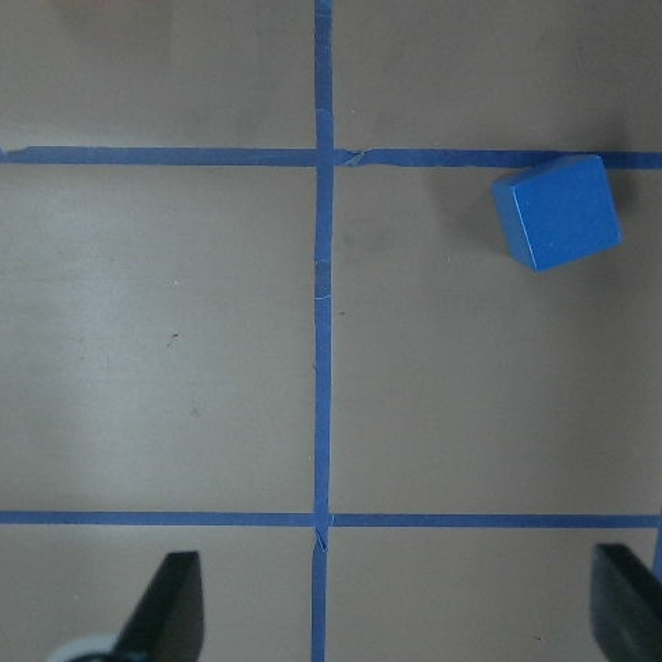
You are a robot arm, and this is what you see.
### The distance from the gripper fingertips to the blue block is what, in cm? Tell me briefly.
Distance from the fingertips to the blue block: 23.7 cm.

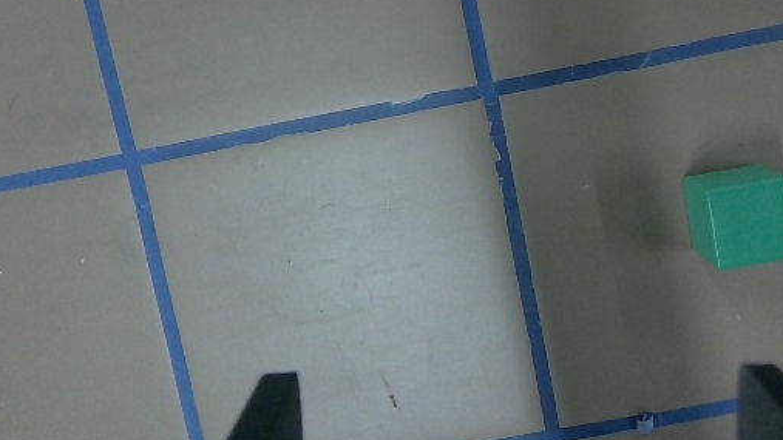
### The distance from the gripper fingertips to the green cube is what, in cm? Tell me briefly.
Distance from the fingertips to the green cube: 30.1 cm.

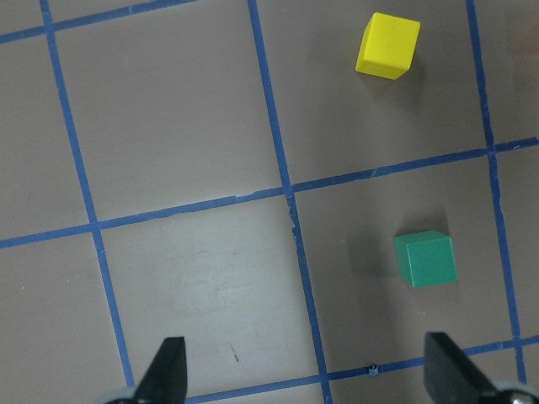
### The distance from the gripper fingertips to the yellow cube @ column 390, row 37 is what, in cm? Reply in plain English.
Distance from the fingertips to the yellow cube @ column 390, row 37: 34.6 cm.

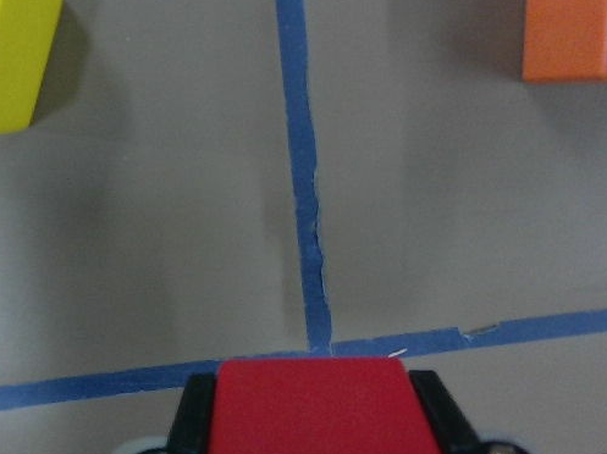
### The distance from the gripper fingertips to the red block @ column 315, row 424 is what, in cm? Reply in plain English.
Distance from the fingertips to the red block @ column 315, row 424: 4.4 cm.

